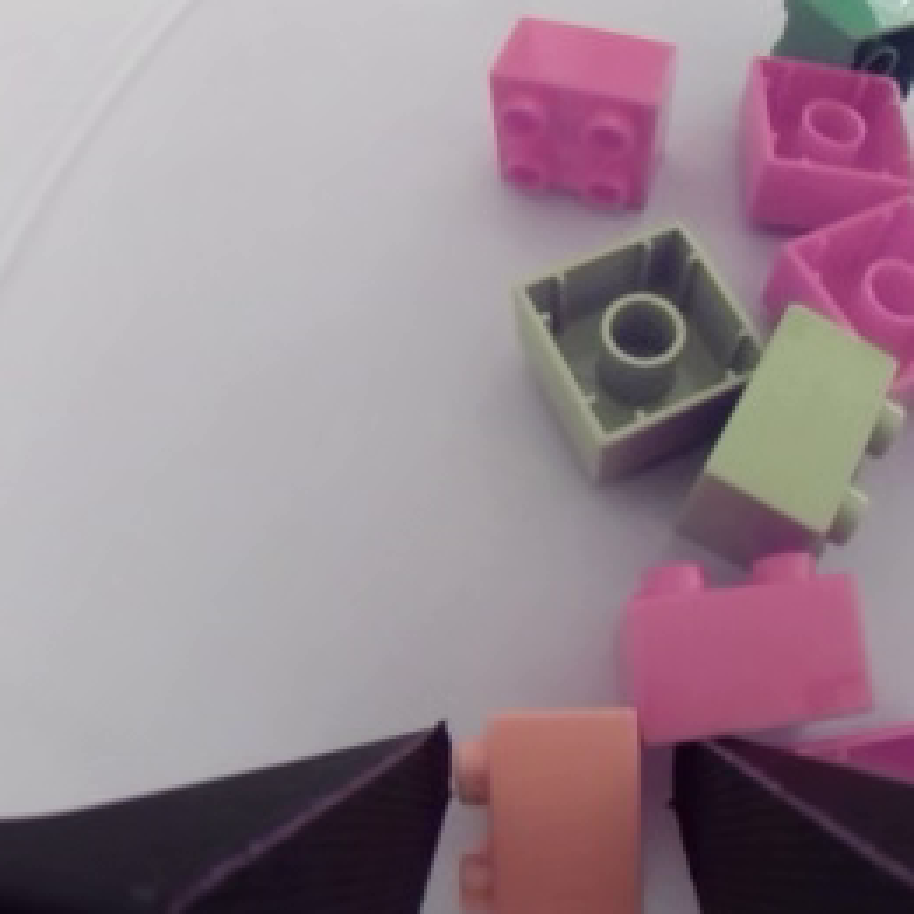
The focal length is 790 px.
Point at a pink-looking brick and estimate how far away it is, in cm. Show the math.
Pixel: (740, 642)
Edges: (622, 661), (862, 628)
Apparent span = sqrt((862 - 622)^2 + (661 - 628)^2) = 242 px
Physical span: about 3.2 cm
Distance from the camera = focal length * physical span / apparent span = 790 * 3.2 / 242 = 10.4 cm
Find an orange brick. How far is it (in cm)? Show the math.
Pixel: (562, 845)
Edges: (488, 829), (639, 829)
Apparent span = 639 - 488 = 151 px
Physical span: about 1.9 cm
Distance from the camera = focal length * physical span / apparent span = 790 * 1.9 / 151 = 9.9 cm
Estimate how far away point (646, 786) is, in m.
0.124
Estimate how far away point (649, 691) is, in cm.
10.1
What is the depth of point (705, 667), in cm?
10.0
